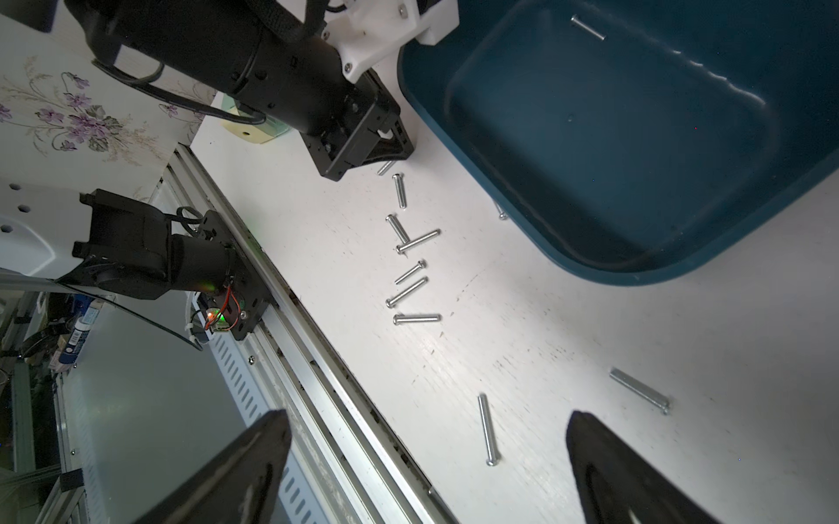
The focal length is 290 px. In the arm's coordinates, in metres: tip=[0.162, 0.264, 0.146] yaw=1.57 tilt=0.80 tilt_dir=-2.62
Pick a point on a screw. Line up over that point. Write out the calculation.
Screw: at (482, 397)
Where the gripper would land: (509, 371)
Offset right in the picture ≈ -0.021 m
Offset up in the picture ≈ -0.019 m
Picture right, in the arm's axes = (cos(yaw), sin(yaw)) = (cos(1.57), sin(1.57)) = (0.001, 1.000)
Picture up, in the arm's axes = (-sin(yaw), cos(yaw)) = (-1.000, 0.001)
Move = offset right × picture right + offset up × picture up = -0.021 × (0.001, 1.000) + (-0.019) × (-1.000, 0.001) = (0.019, -0.021) m
Target = tip + move = (0.162, 0.264) + (0.019, -0.021) = (0.181, 0.243) m
Length of the move = √(0.019² + (-0.021)²) = 0.028 m
Lined up to begin with (within 0.02 m)? 0.028 ≥ 0.02, so no
